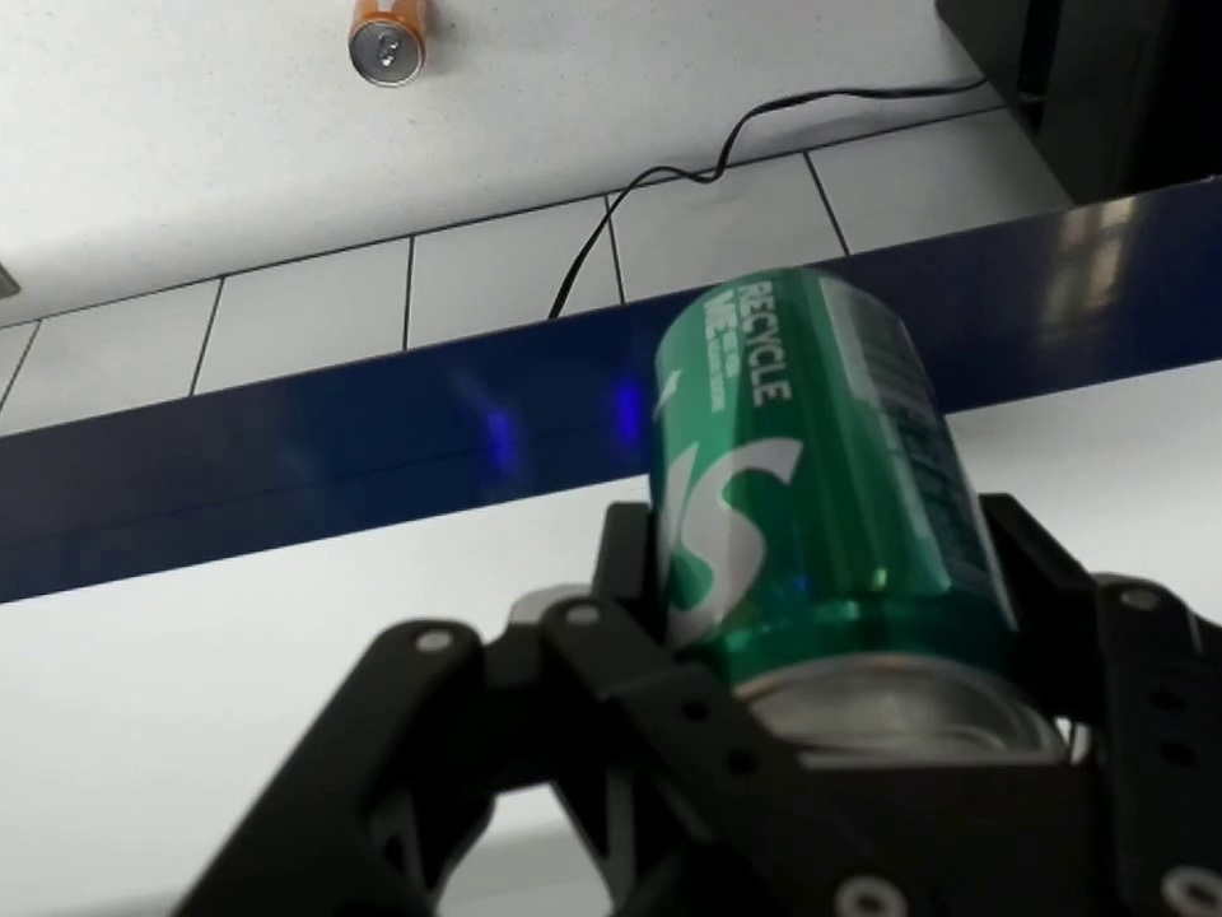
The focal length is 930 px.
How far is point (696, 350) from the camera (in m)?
0.17
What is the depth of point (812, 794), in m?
0.08
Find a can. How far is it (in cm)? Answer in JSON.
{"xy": [836, 603], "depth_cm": 11.8}
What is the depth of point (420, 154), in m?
0.89
